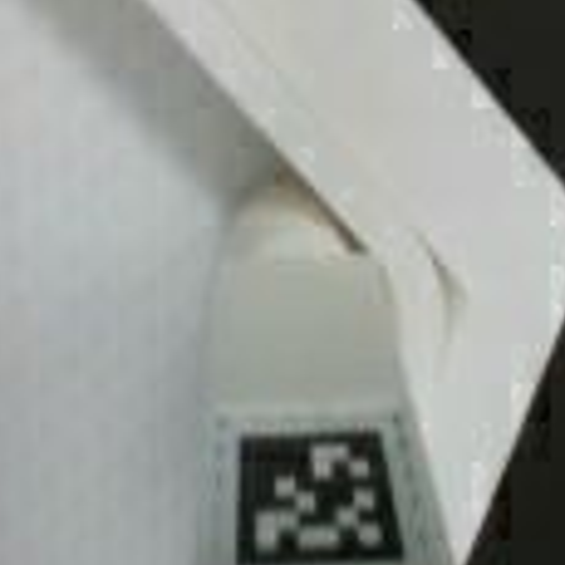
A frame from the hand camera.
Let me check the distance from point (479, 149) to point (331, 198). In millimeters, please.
The direct distance between point (479, 149) and point (331, 198) works out to 30 millimeters.
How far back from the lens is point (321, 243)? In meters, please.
In this image, the depth of point (321, 243) is roughly 0.156 meters.
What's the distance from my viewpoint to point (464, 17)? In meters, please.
Relative to the camera, point (464, 17) sits at a depth of 0.180 meters.
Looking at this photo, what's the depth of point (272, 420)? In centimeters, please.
The estimated depth of point (272, 420) from the camera is 9.7 centimeters.
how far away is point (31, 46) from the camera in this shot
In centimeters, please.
Point (31, 46) is at a depth of 16.8 centimeters.
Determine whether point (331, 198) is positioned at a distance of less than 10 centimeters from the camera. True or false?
False
